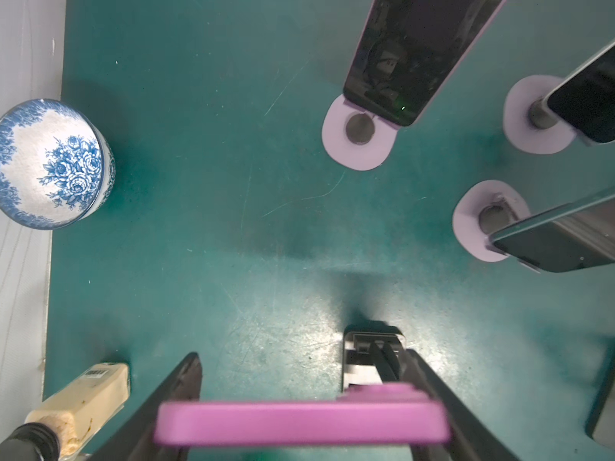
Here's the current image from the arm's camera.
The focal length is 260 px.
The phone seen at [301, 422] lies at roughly 5.8 cm from the camera.
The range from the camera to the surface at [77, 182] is 28.4 cm.
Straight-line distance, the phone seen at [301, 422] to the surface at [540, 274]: 36.3 cm.
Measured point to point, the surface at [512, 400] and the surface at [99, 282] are 49.7 cm apart.
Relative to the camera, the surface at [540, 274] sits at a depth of 30.6 cm.
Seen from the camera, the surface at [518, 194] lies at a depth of 30.2 cm.
